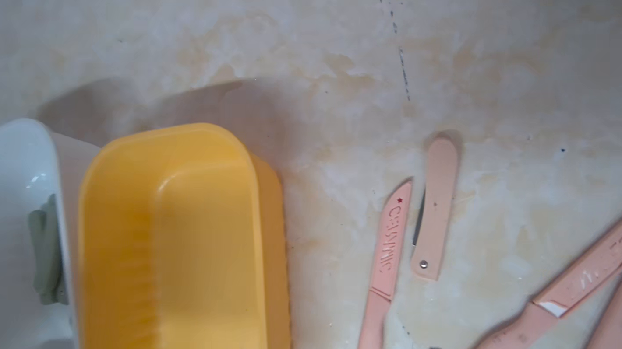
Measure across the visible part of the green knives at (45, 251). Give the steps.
Actual size ≈ 10.5 cm
Endpoints: (40, 208), (51, 304)
Size in pixels = √((51 − 40)² + (304 − 208)²) = 97 px
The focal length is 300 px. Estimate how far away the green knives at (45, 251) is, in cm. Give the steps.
Depth = focal length × actual size / size in pixels = 300 × 10.5 / 97 = 32.5 cm
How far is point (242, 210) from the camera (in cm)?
27.4
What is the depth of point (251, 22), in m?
0.28
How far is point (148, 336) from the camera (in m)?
0.28
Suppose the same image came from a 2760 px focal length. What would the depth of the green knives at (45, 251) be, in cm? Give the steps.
Depth = focal length × actual size / size in pixels = 2760 × 10.5 / 97 = 298.8 cm
